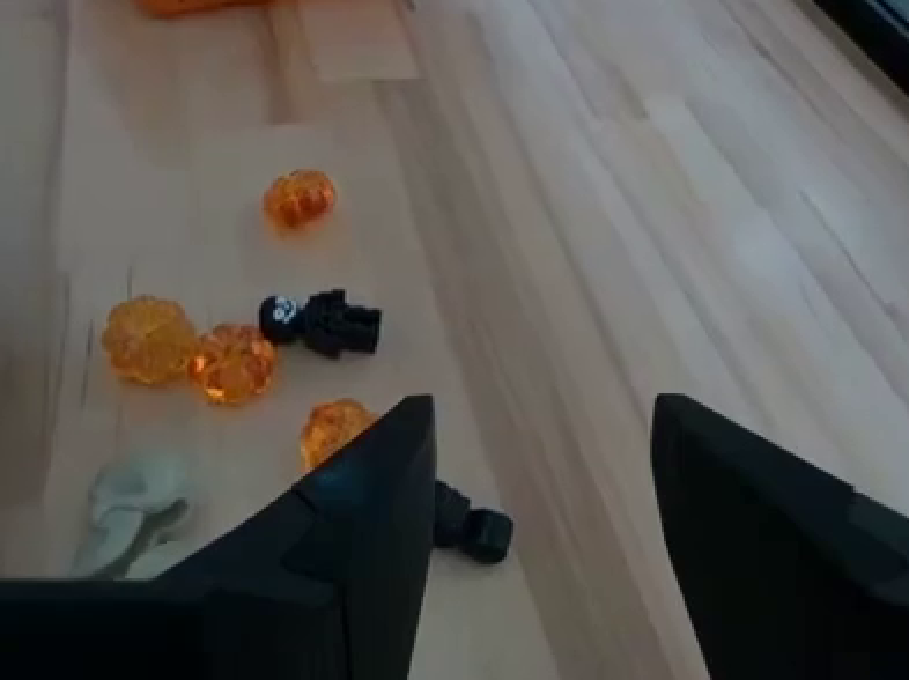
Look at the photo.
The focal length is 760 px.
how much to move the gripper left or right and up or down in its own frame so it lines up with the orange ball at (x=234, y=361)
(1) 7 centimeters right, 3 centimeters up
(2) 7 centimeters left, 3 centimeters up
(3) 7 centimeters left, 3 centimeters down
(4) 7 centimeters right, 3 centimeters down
3
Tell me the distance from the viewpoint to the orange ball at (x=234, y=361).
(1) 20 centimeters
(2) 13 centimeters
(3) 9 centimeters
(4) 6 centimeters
1
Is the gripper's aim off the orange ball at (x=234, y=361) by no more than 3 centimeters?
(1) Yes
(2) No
2
